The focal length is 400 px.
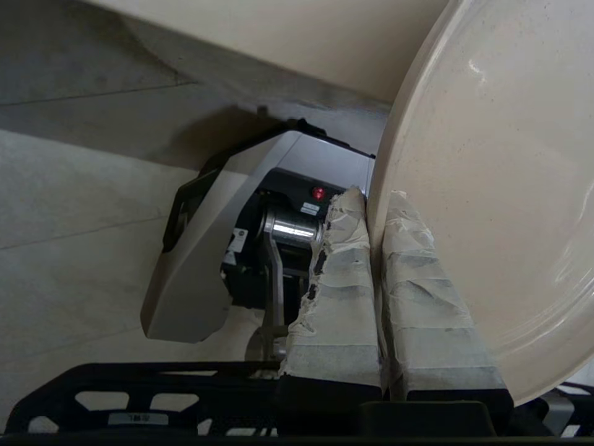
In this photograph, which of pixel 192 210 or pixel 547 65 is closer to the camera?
pixel 547 65

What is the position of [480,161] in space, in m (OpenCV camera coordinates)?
(0.072, -0.024, 0.152)

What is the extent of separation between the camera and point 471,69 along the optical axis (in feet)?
0.439

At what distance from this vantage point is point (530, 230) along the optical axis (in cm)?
17.1

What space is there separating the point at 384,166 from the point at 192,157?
1026 millimetres

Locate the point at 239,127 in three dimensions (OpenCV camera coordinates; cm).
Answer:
(-14.8, -25.1, 108.2)

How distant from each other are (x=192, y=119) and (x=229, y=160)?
23.7cm

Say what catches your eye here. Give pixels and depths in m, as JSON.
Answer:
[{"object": "plate", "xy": [547, 179], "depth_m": 0.166}]

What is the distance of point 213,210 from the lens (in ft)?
2.993

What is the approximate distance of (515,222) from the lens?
0.167 meters

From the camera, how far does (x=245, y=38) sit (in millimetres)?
171

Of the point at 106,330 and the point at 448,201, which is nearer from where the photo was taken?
the point at 448,201

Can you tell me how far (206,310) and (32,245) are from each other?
484 mm

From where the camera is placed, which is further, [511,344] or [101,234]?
[101,234]

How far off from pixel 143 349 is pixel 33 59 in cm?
87.3

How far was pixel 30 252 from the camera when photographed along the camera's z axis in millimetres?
1111

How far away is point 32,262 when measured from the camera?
1124 millimetres

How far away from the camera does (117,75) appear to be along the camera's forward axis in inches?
38.08
